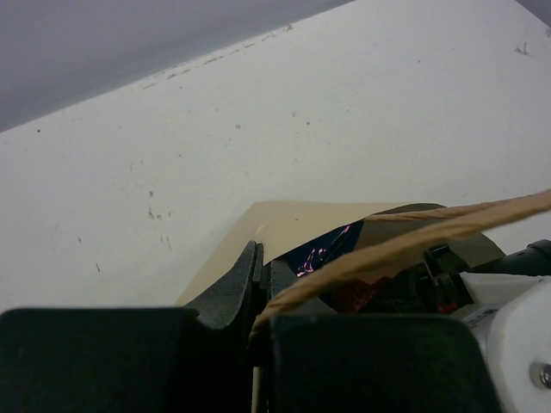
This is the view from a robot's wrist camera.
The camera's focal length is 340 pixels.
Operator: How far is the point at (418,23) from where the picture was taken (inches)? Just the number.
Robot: 24.8
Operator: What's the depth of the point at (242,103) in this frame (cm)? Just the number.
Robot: 53.6
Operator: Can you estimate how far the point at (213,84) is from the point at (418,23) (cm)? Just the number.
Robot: 40.8
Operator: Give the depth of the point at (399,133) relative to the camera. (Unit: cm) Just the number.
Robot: 52.4
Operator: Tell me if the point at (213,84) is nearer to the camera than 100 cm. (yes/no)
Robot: yes
